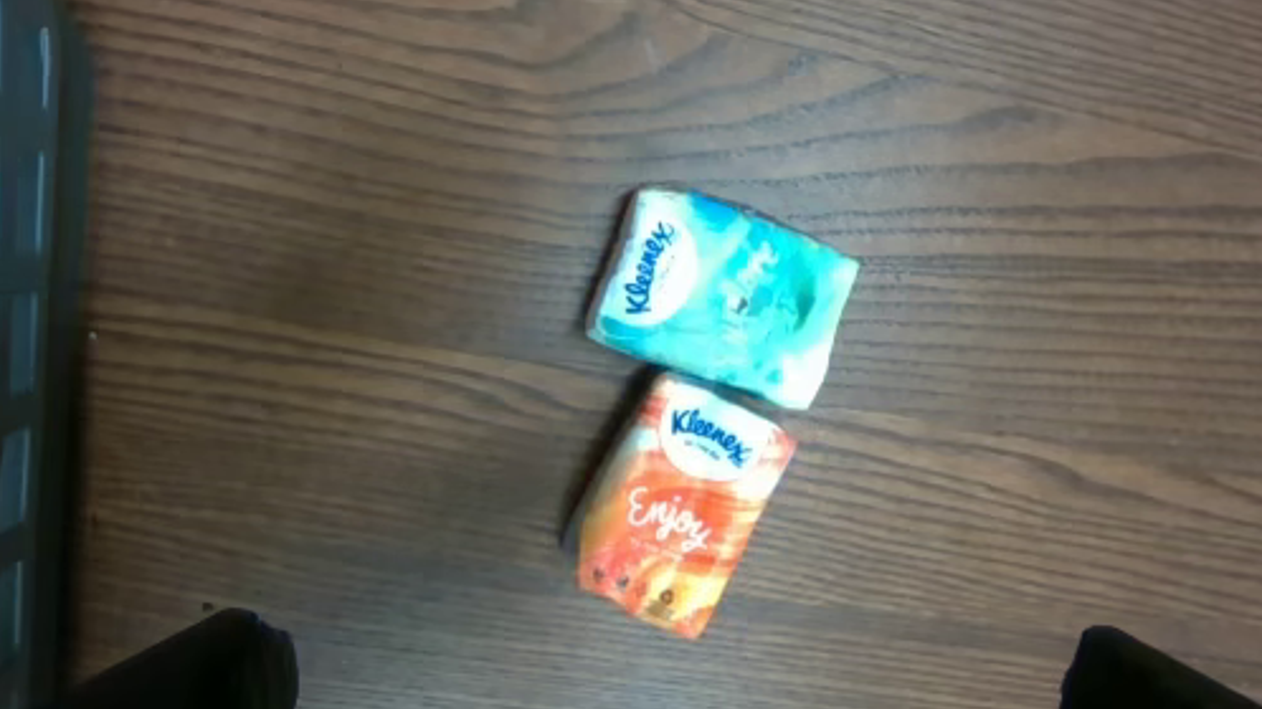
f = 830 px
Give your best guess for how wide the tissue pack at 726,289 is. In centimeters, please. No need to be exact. 7 centimeters
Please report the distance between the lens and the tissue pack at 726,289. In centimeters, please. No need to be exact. 26 centimeters
